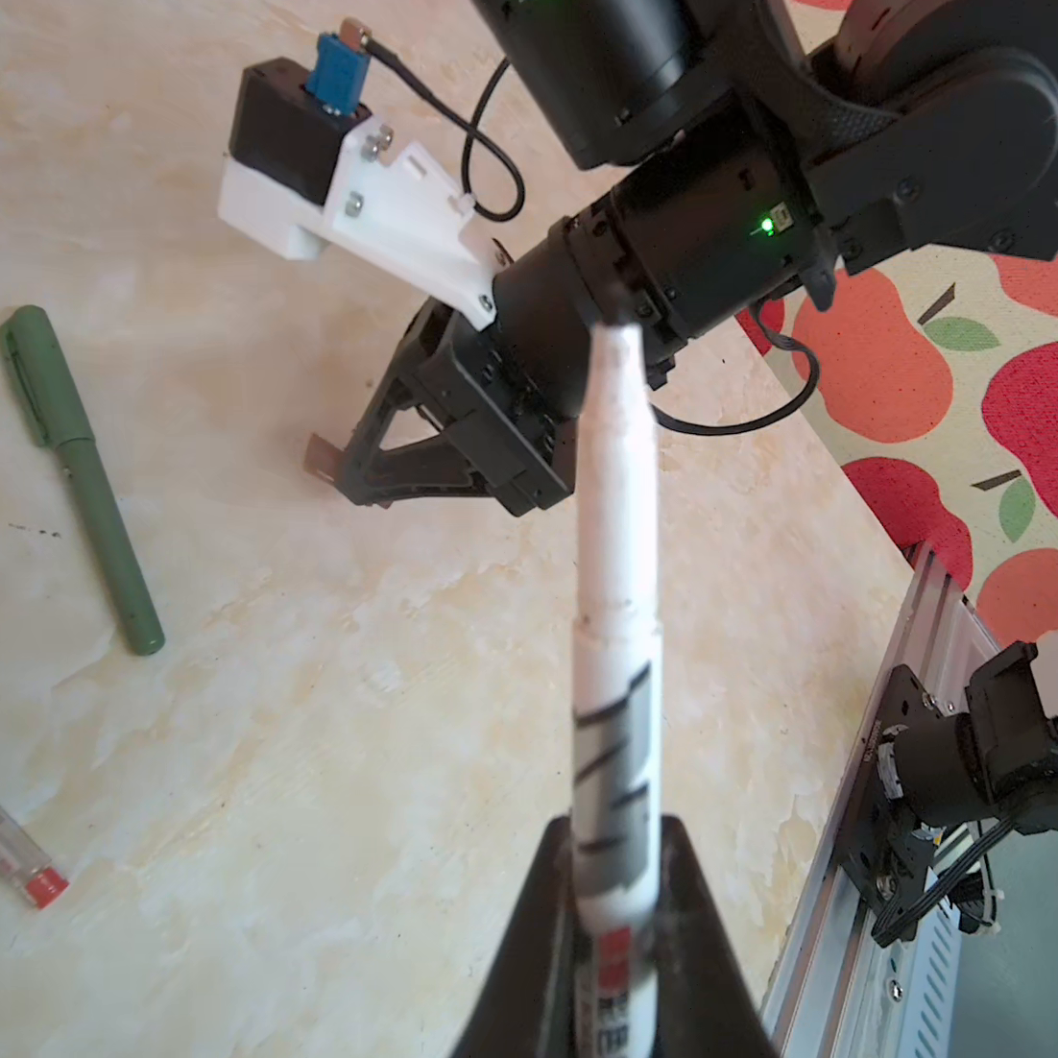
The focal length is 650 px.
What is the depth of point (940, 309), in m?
0.642
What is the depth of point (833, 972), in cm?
36.3
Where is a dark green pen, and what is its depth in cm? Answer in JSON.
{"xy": [27, 340], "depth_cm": 24.6}
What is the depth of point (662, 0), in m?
0.151
